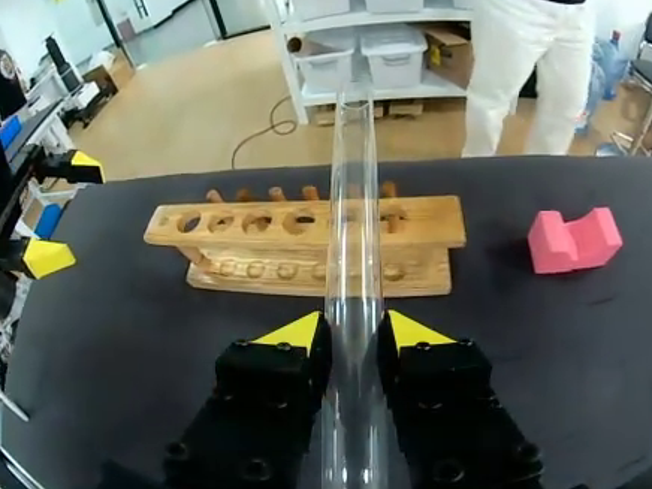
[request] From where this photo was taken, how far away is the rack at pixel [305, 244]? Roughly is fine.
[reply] ~0.20 meters
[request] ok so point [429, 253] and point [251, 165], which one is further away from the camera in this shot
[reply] Point [251, 165]
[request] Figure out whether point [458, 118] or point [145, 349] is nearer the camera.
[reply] Point [145, 349]
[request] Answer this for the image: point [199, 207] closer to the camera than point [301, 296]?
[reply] Yes
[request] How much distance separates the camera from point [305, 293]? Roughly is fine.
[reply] ~0.27 meters
